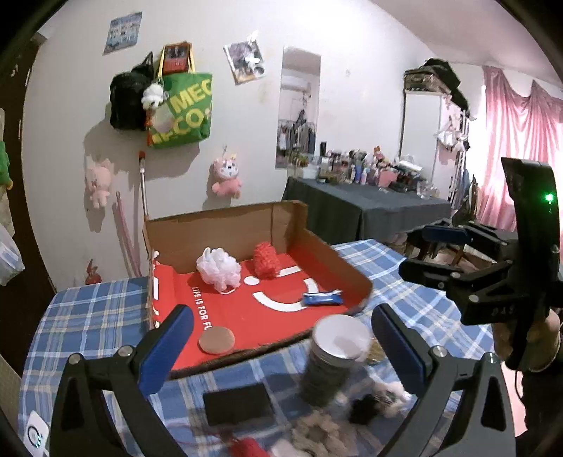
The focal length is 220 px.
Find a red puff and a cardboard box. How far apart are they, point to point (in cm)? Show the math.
Red puff: pixel (266, 264), depth ~ 45.0 cm
Cardboard box: pixel (180, 238), depth ~ 41.4 cm
Offset in the image plane ~ 18.7 cm
Depth offset = 45.0 - 41.4 = 3.6 cm
Straight-line distance = sqrt(offset in the image plane**2 + depth offset**2) = sqrt(18.7**2 + 3.6**2) = 19.0 cm
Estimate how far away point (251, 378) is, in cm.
25.2
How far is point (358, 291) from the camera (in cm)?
38.2
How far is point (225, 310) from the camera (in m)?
0.367
